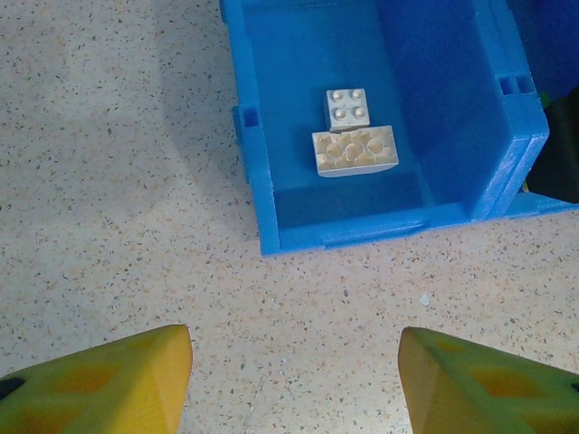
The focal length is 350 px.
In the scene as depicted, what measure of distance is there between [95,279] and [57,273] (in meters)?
0.029

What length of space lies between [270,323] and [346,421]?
3.55 inches

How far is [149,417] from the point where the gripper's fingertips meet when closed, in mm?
38

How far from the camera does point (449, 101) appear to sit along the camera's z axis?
24.2 cm

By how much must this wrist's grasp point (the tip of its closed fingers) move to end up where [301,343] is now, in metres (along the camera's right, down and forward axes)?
(0.008, 0.062, 0.173)

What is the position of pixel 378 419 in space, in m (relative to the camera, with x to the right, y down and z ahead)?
(0.066, 0.150, 0.259)

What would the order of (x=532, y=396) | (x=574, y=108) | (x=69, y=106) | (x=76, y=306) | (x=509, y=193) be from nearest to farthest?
(x=532, y=396) < (x=574, y=108) < (x=509, y=193) < (x=76, y=306) < (x=69, y=106)

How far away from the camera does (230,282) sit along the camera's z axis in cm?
27.2

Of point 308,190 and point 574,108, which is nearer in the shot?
point 574,108

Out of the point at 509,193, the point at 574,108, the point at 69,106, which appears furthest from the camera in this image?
the point at 69,106

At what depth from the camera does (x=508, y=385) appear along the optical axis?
69mm

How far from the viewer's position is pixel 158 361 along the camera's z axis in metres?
0.073

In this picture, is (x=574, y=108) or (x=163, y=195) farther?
(x=163, y=195)

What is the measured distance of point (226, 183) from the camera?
287mm

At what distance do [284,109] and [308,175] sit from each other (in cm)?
6.2

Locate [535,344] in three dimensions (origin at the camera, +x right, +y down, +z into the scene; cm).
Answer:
(19.5, 10.1, 27.7)

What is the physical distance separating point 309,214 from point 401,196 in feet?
0.255

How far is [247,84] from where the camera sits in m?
0.183

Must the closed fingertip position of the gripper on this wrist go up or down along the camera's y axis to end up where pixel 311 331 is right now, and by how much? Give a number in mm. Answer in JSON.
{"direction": "down", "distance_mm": 53}

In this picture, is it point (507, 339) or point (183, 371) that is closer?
point (183, 371)

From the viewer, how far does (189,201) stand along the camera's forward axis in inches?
11.11

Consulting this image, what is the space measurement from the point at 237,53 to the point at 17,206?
0.219 m

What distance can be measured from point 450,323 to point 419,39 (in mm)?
221

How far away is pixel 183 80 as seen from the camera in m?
0.302

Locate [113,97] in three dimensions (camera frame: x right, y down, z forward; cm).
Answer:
(-14.9, -10.1, 29.6)

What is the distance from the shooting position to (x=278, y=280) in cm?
27.4

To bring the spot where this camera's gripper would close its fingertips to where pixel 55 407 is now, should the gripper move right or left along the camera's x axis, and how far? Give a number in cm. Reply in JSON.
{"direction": "left", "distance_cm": 4.0}
